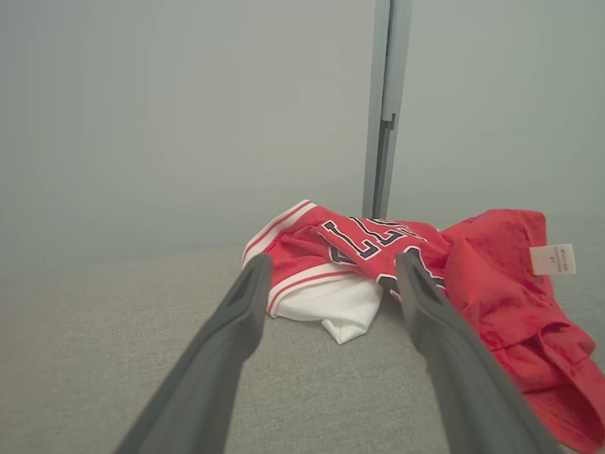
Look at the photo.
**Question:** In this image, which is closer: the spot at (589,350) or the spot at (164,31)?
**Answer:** The spot at (589,350).

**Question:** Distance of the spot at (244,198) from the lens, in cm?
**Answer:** Roughly 65.9 centimetres.

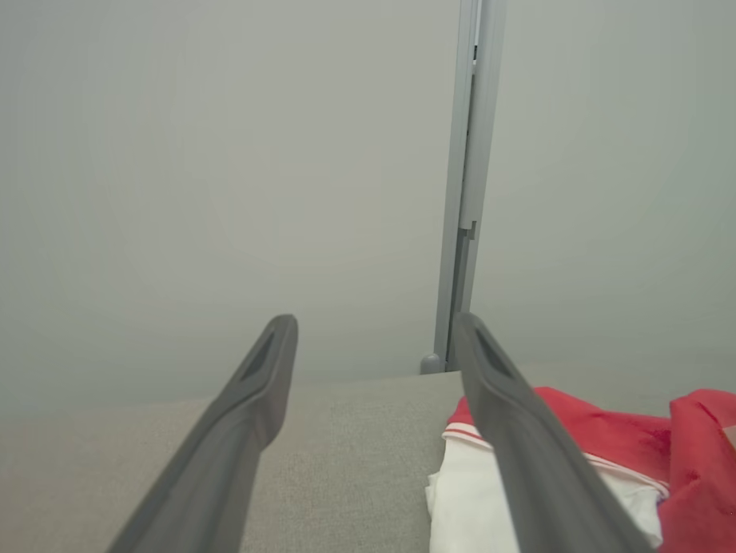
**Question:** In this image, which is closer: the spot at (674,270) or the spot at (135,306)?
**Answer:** The spot at (135,306).

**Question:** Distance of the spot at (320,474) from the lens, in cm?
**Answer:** Roughly 30.5 centimetres.

